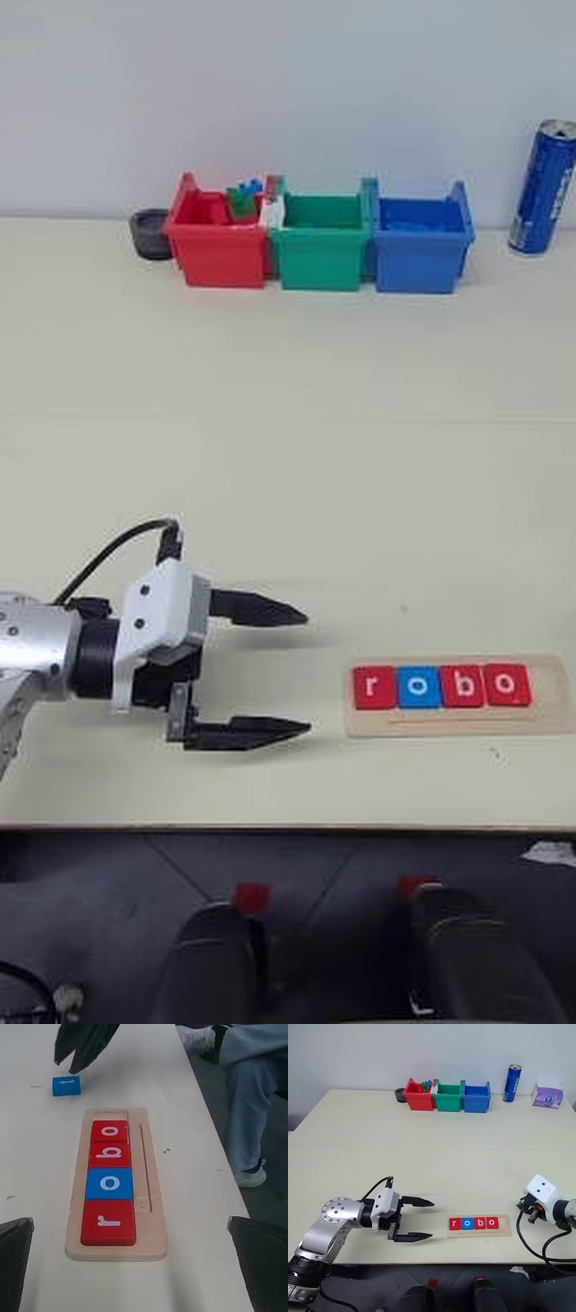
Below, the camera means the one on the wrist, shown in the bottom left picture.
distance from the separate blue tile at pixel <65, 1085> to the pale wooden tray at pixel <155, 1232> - 212 millimetres
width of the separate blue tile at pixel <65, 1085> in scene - 32 millimetres
